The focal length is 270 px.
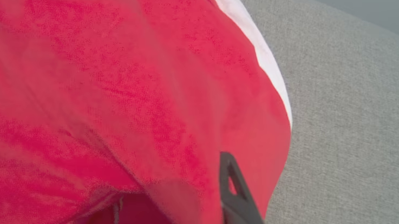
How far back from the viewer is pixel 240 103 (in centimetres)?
16.6

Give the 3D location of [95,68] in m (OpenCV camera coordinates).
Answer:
(-0.049, -0.021, 0.133)

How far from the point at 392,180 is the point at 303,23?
15.6 cm

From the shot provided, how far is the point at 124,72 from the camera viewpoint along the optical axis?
0.132 meters

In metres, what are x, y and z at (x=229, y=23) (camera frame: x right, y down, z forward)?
(0.022, -0.063, 0.195)

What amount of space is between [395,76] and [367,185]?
0.398 ft

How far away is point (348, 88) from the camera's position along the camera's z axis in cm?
22.1

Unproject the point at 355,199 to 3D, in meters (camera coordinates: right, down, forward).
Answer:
(0.110, 0.062, 0.178)

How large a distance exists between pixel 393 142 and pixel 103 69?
22.1 cm

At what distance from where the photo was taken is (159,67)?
0.137m

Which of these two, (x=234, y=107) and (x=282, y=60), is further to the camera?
(x=282, y=60)

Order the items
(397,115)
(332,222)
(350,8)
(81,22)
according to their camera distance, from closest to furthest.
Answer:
(81,22), (332,222), (397,115), (350,8)

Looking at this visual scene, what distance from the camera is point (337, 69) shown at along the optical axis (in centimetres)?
22.8

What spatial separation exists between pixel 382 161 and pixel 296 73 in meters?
0.097

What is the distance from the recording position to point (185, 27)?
0.590 ft

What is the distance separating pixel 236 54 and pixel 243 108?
0.041m

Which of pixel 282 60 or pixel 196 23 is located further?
pixel 282 60

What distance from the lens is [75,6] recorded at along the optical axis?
14.8cm

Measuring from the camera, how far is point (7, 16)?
0.475 feet

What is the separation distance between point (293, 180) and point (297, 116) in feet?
0.164

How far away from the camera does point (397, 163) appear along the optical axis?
0.643 ft

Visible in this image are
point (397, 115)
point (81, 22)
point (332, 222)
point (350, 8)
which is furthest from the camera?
point (350, 8)

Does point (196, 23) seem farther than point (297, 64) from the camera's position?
No
